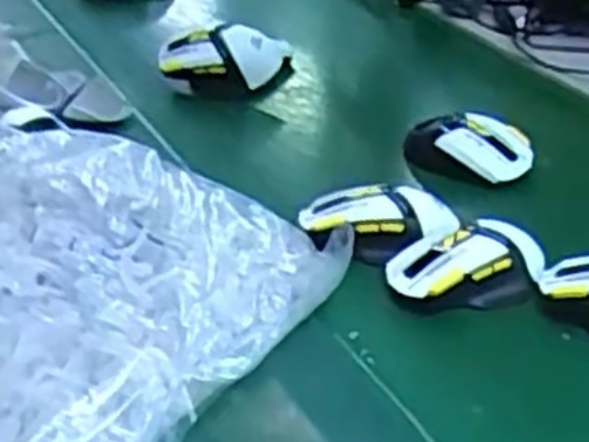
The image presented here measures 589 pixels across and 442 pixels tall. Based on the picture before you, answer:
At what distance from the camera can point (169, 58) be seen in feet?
3.37

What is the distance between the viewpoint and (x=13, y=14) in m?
1.28

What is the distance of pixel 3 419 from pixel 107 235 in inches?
7.23

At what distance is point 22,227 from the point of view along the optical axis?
746 millimetres

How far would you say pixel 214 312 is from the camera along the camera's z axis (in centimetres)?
60.8

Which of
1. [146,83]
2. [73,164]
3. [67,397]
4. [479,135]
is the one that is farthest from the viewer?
[146,83]

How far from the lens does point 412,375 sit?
0.60m

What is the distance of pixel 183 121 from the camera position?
1.06 meters

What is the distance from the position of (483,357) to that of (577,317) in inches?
2.81

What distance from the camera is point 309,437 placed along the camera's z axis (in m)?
0.56

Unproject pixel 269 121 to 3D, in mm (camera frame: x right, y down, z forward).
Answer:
(-23, -101, 991)

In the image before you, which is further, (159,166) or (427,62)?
(427,62)

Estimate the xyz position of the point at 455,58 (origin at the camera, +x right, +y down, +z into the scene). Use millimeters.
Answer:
(203, -206, 1193)

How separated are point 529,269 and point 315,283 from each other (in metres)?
0.15

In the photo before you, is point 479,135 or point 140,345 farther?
point 479,135

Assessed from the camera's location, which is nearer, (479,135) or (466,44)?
(479,135)

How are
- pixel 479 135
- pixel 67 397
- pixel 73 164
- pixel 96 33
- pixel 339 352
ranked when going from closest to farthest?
pixel 67 397, pixel 339 352, pixel 73 164, pixel 479 135, pixel 96 33

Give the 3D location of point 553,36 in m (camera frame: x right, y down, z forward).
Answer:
(0.295, -0.212, 1.063)

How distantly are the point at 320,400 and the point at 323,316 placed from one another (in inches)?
2.94

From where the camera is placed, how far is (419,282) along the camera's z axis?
0.65 meters

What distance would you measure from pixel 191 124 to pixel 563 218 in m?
0.43

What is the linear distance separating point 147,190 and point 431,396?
279 millimetres

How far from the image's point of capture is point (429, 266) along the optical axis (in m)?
0.65
